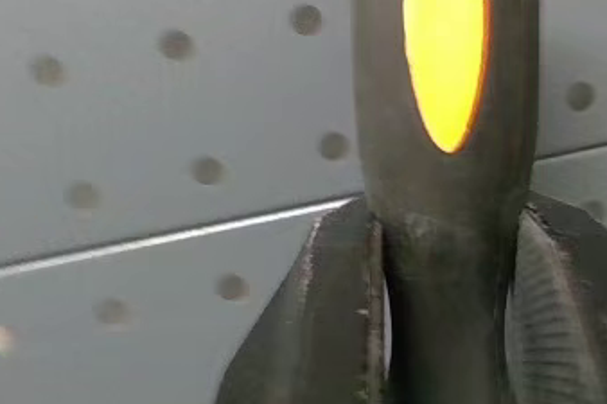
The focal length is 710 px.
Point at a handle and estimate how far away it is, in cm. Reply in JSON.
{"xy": [444, 79], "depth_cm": 8.2}
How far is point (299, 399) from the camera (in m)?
0.062
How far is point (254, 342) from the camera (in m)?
0.070
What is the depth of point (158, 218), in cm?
15.4
